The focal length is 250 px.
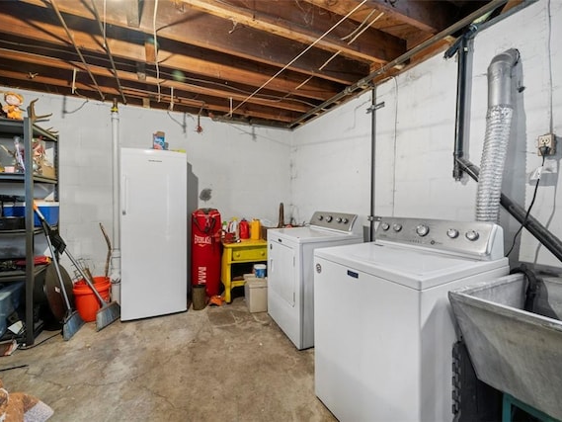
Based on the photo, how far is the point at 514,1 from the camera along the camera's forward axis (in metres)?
1.46

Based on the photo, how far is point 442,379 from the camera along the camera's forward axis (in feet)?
3.37

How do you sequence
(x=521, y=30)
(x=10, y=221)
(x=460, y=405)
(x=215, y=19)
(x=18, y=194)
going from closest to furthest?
(x=460, y=405) < (x=521, y=30) < (x=215, y=19) < (x=10, y=221) < (x=18, y=194)

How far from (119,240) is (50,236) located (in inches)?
24.4

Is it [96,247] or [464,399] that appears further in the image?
[96,247]

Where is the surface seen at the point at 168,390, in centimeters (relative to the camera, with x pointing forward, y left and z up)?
(166, 76, -122)

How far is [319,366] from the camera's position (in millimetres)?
1549

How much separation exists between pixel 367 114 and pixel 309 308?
1.95 metres

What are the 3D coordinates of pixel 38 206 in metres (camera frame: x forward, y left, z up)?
(2.36, 2.33, 0.05)

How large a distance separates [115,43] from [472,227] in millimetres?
2785

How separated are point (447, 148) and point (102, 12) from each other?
2.52 m

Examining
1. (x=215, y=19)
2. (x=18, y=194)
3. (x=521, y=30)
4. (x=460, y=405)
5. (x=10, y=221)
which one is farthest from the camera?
(x=18, y=194)

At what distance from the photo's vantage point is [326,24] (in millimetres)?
1775

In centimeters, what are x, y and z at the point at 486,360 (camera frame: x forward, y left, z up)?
(94, -78, -57)

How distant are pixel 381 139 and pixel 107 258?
3.39 meters

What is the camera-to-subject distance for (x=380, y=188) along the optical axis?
7.64 feet

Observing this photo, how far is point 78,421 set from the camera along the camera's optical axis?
1417mm

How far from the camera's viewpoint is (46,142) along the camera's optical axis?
8.98 feet

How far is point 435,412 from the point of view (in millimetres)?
1015

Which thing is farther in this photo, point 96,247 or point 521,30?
point 96,247

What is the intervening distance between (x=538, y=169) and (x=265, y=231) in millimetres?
2571

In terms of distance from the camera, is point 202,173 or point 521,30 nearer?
point 521,30

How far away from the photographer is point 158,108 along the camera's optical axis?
319cm
